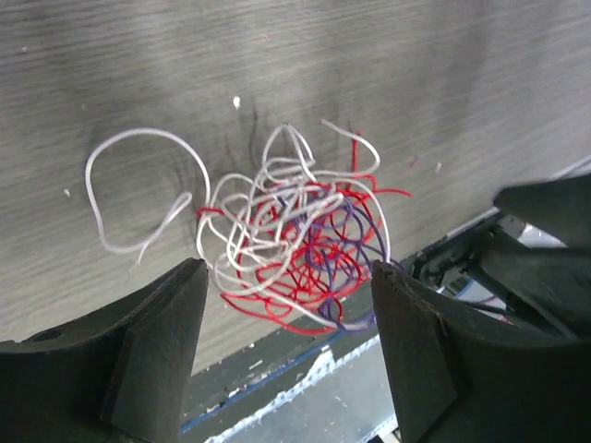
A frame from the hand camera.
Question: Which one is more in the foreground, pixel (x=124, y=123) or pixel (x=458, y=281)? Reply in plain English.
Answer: That would be pixel (x=124, y=123).

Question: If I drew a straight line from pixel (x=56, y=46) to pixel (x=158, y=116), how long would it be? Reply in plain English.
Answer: Just about 4.0 cm.

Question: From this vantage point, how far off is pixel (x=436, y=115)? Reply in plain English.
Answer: 24.9 cm or so.

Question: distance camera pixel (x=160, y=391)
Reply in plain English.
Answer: Depth: 9.7 cm.

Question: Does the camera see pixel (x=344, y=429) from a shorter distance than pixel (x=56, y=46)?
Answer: No

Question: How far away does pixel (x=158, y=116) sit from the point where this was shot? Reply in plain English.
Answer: Looks like 14.9 cm.

